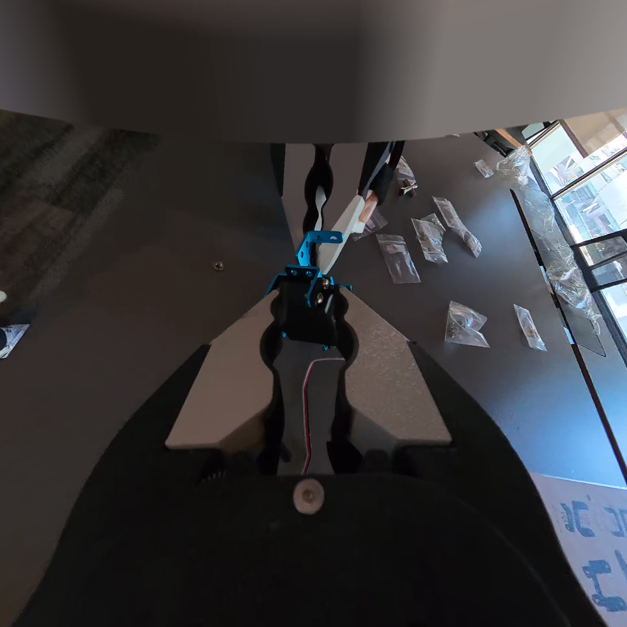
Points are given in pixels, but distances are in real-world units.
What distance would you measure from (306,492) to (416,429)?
0.031 metres

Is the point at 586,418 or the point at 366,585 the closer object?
the point at 366,585

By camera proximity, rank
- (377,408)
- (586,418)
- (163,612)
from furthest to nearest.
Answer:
(586,418)
(377,408)
(163,612)

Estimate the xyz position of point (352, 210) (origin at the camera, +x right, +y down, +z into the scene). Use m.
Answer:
(0.026, -0.069, 0.176)

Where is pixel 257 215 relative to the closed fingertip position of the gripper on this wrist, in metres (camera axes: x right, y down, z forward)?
(-0.047, -0.072, 0.074)

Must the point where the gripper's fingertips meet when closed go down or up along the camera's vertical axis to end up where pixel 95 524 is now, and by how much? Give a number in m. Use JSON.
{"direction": "down", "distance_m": 0.053}

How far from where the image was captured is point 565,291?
47.5 cm

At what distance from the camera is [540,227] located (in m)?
0.564

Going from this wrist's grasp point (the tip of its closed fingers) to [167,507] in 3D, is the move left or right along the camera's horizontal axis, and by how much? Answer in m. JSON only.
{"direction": "left", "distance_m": 0.026}

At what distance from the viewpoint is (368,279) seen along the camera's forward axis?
0.849 ft

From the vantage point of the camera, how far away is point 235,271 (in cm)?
19.6

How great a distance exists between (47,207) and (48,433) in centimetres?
139.5

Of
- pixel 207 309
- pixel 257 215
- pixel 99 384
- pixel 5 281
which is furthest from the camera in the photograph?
pixel 5 281

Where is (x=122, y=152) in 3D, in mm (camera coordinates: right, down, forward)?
(-940, -795, 1295)

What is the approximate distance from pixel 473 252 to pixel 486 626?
0.420 m

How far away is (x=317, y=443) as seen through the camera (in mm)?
171

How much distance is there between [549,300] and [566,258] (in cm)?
13.3

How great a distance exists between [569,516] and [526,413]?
9.1 cm

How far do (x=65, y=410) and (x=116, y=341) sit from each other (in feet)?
0.125

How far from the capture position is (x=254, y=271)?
204mm

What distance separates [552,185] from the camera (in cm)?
369.3

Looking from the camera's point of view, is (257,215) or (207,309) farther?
(257,215)

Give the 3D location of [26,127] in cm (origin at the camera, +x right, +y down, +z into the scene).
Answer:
(-125.4, -81.3, 114.8)

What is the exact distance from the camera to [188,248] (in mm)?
186

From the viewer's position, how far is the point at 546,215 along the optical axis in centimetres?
57.5

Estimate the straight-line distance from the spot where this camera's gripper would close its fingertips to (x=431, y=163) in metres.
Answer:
0.431

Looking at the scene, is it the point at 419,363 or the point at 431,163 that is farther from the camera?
the point at 431,163
